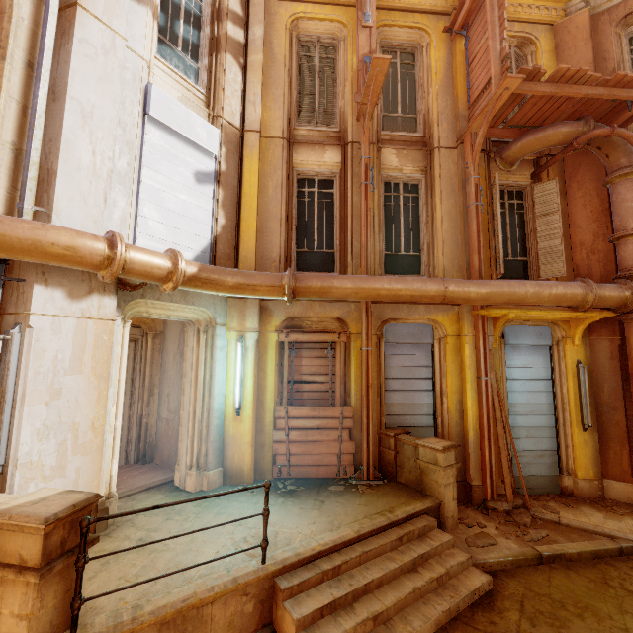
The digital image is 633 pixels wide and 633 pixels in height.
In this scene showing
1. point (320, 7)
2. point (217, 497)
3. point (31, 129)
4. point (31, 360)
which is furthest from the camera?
point (320, 7)

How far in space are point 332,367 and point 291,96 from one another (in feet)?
22.6

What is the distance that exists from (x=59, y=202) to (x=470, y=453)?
28.7 feet

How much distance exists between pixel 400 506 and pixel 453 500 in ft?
3.97

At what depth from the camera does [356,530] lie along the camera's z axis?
15.6 feet

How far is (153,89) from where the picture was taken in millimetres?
5746

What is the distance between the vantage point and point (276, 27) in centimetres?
811

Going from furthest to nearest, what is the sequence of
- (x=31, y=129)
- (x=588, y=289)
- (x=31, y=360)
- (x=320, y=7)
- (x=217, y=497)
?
(x=320, y=7) → (x=588, y=289) → (x=217, y=497) → (x=31, y=129) → (x=31, y=360)

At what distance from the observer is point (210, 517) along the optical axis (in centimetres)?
516

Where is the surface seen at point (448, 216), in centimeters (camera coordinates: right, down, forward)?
(328, -249, 785)

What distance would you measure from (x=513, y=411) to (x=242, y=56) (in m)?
10.8

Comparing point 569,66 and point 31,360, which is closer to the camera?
point 31,360

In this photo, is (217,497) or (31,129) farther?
(217,497)

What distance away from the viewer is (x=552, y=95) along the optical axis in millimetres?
6578

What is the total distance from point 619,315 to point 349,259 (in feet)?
19.9

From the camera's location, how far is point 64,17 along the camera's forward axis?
192 inches

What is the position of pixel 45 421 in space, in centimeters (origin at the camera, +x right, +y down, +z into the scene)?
(-353, 137, 413)

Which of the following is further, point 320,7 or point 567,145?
point 320,7

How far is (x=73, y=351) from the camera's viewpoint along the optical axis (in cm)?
442

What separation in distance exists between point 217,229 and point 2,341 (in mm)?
3956

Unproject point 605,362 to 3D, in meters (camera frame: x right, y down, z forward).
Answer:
(6.81, 1.08, 7.45)

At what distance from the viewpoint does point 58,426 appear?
4.23 m

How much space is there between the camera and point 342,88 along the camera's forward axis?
819 centimetres
